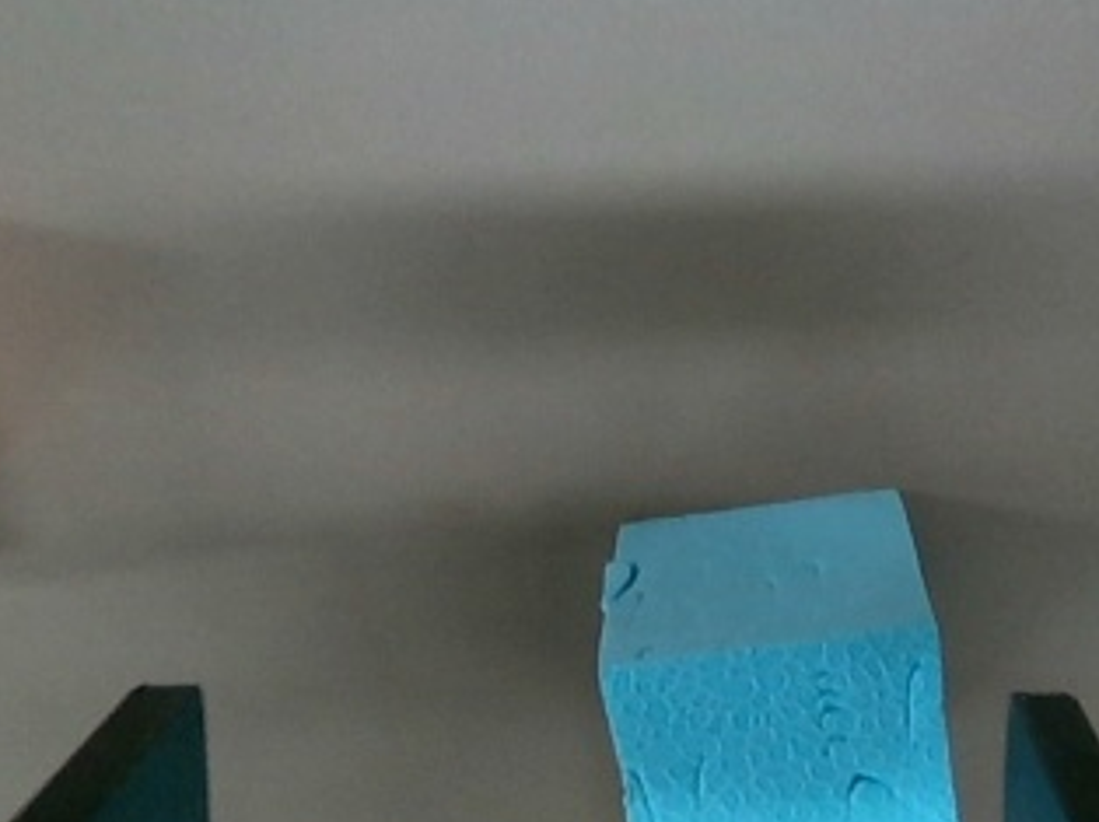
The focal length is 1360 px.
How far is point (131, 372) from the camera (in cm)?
28.0
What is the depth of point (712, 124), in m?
0.270
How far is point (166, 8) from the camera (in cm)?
26.6
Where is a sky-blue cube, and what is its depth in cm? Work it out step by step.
Pixel: (768, 631)
Endpoints: (617, 750), (943, 707)
Apparent span = sqrt((943 - 617)**2 + (750 - 707)**2) = 329 px
True span ~ 5.5 cm
Distance = focal length * true span / apparent span = 1360 * 5.5 / 329 = 22.7 cm
